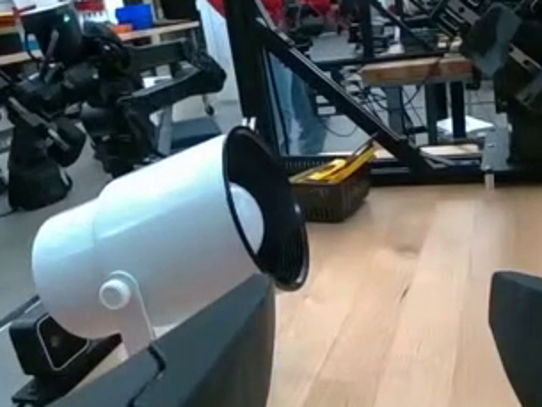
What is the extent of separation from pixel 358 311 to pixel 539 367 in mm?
399

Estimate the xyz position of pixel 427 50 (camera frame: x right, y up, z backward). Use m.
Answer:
(0.565, 0.551, -2.021)

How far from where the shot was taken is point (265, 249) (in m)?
0.388

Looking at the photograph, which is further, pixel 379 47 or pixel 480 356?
pixel 379 47

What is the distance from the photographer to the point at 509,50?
1.689 ft

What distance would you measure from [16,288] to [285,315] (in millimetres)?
2332

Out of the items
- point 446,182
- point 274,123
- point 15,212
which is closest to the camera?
point 446,182

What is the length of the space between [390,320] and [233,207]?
8.01 inches

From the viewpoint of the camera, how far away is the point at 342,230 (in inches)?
25.57

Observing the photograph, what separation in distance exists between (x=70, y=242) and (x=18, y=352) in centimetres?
14.3

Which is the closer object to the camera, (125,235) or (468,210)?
(125,235)

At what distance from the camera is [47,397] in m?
0.438

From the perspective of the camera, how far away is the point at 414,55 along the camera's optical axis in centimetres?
200.8

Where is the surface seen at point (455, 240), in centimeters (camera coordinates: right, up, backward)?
(18.8, -3.8, -56.7)

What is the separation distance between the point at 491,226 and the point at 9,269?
2.613 meters

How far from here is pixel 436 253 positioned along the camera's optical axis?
1.802 ft

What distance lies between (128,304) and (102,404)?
0.292m

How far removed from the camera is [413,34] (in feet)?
7.180

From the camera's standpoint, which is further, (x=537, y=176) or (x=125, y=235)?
(x=537, y=176)

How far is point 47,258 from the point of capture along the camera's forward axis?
363mm

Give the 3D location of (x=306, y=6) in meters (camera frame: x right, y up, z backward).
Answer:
(0.127, 0.680, -1.978)

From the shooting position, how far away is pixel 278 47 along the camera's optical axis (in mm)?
755

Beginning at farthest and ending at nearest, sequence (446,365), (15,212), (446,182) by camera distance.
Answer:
(15,212), (446,182), (446,365)
